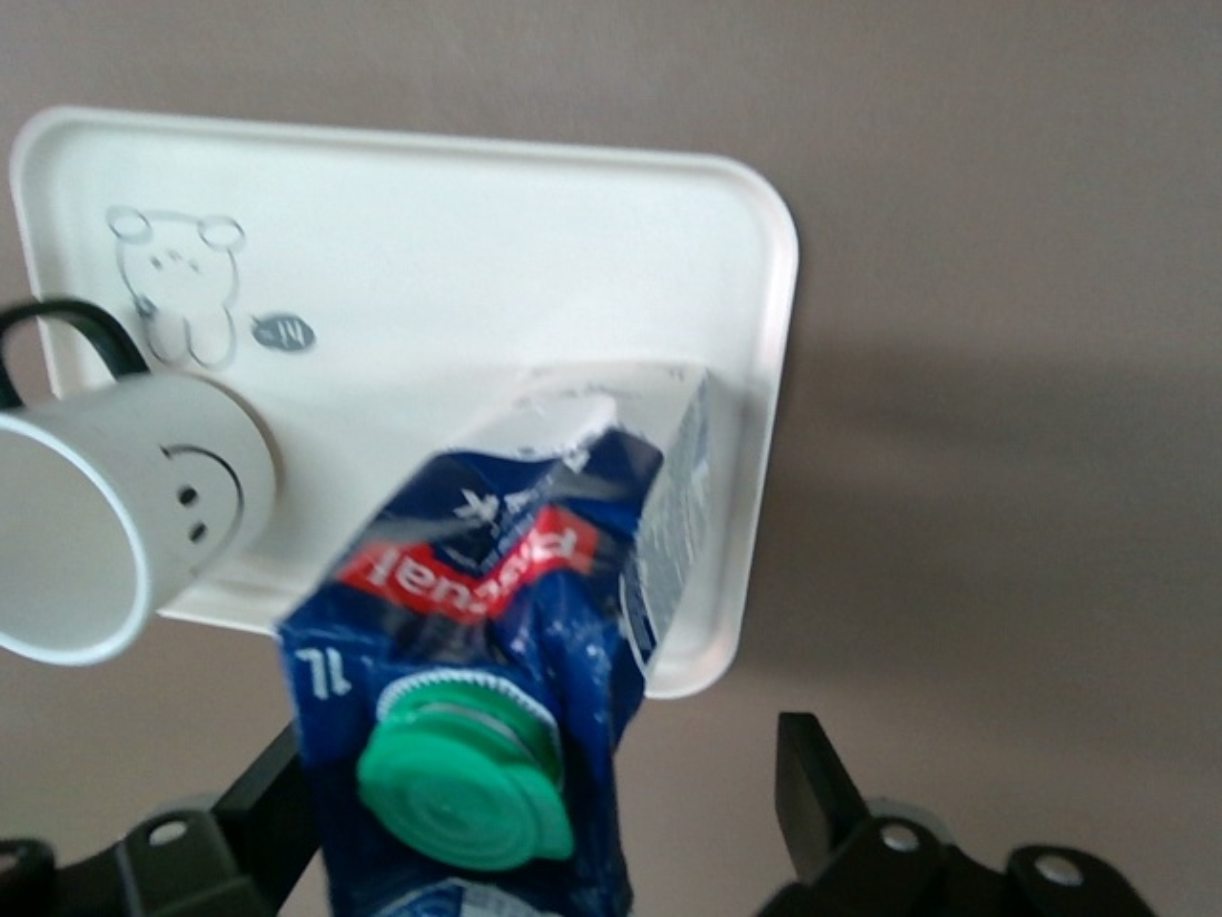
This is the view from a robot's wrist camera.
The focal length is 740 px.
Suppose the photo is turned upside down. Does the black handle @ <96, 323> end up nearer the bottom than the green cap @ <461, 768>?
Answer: Yes.
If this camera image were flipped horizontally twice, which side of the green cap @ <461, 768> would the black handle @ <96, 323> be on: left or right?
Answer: Left.
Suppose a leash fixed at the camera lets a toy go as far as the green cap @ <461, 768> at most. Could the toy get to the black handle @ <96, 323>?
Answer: No.
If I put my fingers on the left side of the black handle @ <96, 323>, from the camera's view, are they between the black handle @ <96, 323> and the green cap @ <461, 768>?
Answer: No.
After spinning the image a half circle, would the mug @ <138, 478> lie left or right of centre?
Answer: Right.
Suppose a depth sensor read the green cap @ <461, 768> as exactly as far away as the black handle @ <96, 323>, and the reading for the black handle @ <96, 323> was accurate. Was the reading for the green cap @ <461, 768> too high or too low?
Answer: Too high.
